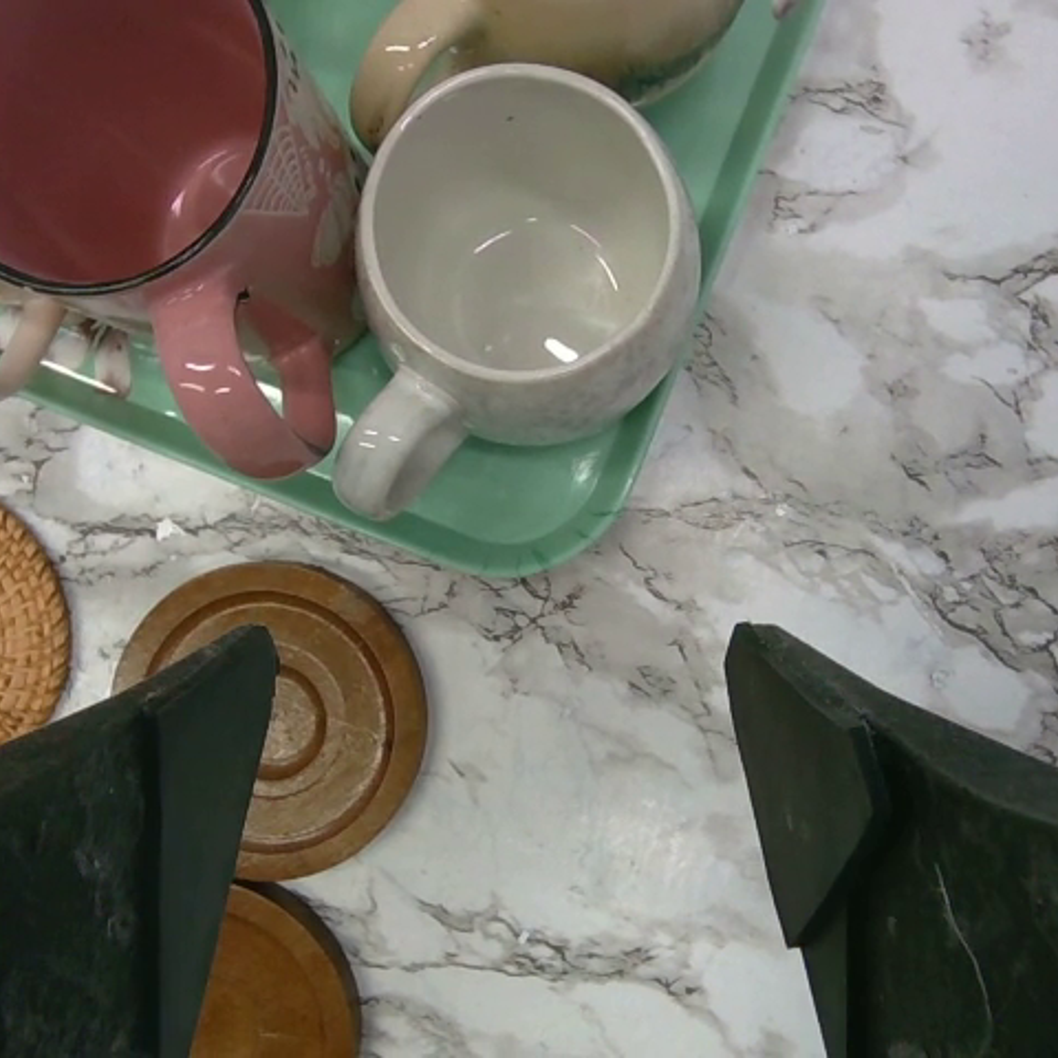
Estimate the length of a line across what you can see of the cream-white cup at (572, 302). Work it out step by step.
Actual span ≈ 8.4 cm
Edges: (362, 282), (693, 315)
Span in the image = √((693 - 362)² + (315 - 282)²) = 333 px
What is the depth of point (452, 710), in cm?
30.1
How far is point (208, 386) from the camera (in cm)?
18.8
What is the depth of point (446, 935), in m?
0.302
